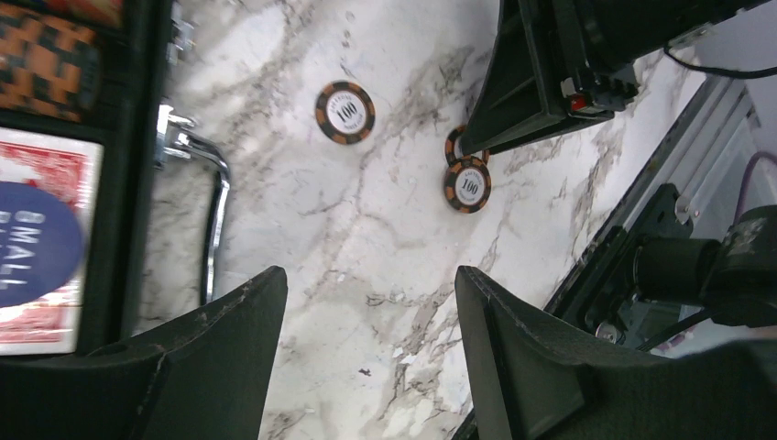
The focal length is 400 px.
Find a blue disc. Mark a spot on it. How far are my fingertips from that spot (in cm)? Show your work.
Where the fingertips would meet: at (372, 274), depth: about 14.9 cm
Blue disc: at (41, 236), depth: about 15.5 cm
Forward = object depth - fingertip depth = 15.5 - 14.9 = 0.6 cm
Right of the fingertips: about -13.1 cm
Down from the fingertips: about -1.4 cm
Straight-line distance = sqrt(forward^2 + right^2 + down^2) = sqrt(0.6^2 + (-13.1)^2 + (-1.4)^2) = 13.2 cm
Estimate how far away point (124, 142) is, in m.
0.16
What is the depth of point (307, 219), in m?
0.24
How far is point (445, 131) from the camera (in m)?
0.29
